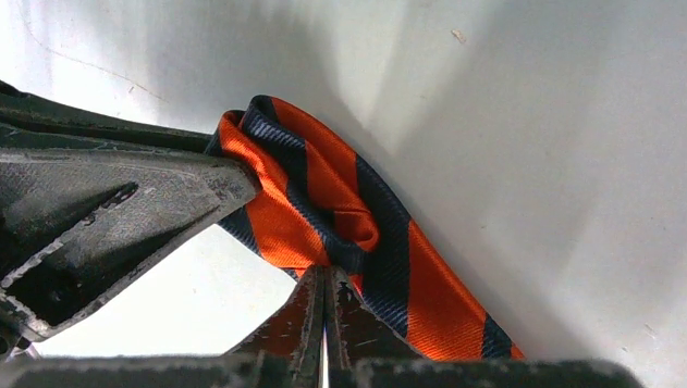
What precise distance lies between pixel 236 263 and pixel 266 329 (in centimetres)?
10.9

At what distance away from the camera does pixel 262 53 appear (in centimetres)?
16.1

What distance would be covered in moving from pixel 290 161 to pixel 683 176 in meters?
0.096

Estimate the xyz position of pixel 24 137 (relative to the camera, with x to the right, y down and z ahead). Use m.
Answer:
(-0.089, -0.016, 0.127)

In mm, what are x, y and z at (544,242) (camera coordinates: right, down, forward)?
(49, 12, 115)

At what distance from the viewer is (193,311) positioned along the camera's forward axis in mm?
227

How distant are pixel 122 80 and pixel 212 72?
72 millimetres

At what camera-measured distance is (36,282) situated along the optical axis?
14.1cm

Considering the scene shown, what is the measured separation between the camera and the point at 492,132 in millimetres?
118

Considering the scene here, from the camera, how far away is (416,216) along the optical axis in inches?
5.37

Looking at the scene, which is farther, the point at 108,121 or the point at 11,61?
the point at 11,61

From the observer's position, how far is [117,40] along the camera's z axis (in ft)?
0.718

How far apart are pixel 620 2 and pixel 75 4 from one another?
0.800ft

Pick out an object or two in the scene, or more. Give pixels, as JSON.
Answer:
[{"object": "tie", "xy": [318, 189]}]

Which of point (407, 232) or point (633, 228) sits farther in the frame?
point (407, 232)

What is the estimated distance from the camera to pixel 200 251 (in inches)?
8.32

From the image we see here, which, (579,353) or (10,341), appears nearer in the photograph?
(579,353)

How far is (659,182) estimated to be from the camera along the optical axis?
0.098 metres
